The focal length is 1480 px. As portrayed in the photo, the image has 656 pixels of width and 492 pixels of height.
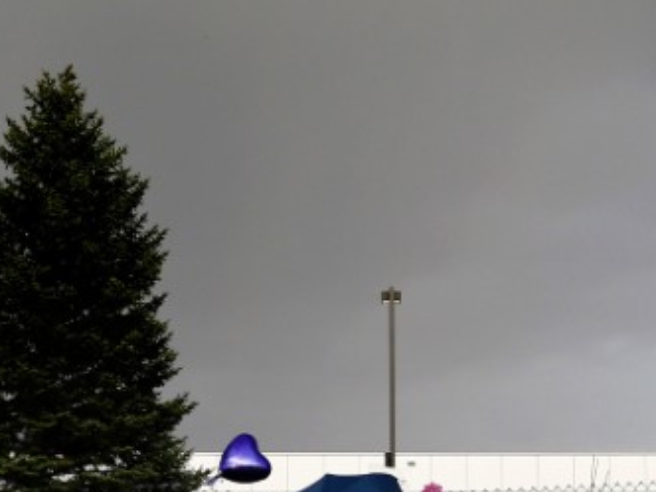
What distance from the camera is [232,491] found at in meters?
32.0

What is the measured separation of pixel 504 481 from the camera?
3958cm

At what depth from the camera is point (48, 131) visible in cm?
2764

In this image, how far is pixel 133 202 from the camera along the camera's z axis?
89.9 ft

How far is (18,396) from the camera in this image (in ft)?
83.2
